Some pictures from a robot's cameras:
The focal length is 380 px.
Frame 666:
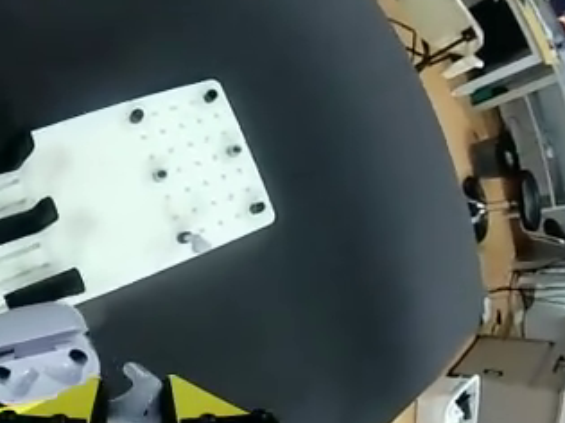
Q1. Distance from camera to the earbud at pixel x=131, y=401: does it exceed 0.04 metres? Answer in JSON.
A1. {"estimate": true}

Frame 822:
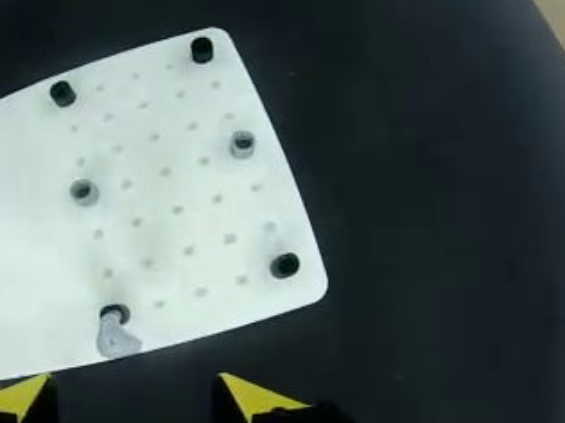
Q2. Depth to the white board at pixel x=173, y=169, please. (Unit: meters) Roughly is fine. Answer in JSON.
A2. {"estimate_m": 0.18}

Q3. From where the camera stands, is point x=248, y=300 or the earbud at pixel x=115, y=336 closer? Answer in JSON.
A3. {"estimate": "earbud at pixel x=115, y=336"}

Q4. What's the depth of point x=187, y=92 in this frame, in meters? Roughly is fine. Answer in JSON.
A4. {"estimate_m": 0.19}

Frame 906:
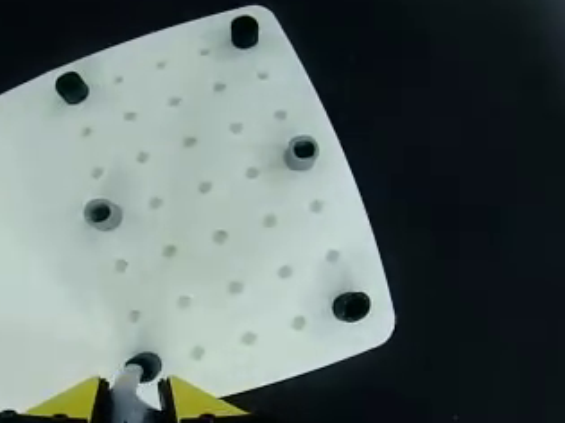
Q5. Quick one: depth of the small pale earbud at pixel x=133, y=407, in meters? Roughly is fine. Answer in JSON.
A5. {"estimate_m": 0.09}

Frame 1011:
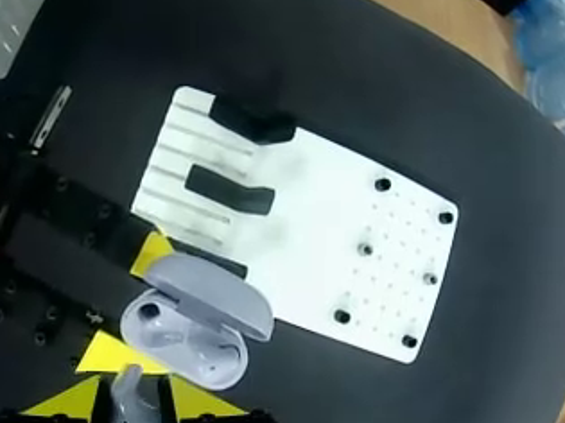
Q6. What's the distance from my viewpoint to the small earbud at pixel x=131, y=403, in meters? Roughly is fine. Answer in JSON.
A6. {"estimate_m": 0.09}

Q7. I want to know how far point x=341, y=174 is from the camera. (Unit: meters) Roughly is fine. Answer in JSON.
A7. {"estimate_m": 0.34}

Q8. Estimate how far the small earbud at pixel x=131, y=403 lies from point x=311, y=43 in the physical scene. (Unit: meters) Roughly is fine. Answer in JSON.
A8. {"estimate_m": 0.35}

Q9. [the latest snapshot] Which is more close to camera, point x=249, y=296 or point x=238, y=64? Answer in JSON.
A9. {"estimate": "point x=249, y=296"}

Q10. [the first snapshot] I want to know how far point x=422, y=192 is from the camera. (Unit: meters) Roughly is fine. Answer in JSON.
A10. {"estimate_m": 0.53}

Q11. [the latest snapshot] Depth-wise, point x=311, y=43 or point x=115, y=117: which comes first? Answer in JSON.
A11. {"estimate": "point x=115, y=117"}

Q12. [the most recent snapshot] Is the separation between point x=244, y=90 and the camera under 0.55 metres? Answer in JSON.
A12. {"estimate": true}

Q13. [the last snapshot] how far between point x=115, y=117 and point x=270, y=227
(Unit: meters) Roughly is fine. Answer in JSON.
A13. {"estimate_m": 0.16}

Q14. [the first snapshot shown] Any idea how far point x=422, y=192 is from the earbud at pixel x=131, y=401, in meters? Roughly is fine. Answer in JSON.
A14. {"estimate_m": 0.51}

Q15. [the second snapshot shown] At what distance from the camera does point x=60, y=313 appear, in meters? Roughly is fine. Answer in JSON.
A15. {"estimate_m": 0.15}

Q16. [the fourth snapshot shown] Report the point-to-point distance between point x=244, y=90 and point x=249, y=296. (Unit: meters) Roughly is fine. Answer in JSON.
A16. {"estimate_m": 0.25}

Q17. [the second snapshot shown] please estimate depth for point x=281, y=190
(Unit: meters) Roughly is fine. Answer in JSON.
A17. {"estimate_m": 0.19}

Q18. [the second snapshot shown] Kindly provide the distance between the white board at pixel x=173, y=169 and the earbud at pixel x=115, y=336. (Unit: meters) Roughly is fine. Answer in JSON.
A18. {"estimate_m": 0.09}

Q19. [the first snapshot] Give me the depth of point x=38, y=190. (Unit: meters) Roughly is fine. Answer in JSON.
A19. {"estimate_m": 0.27}

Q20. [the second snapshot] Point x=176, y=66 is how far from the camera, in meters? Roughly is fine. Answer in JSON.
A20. {"estimate_m": 0.19}

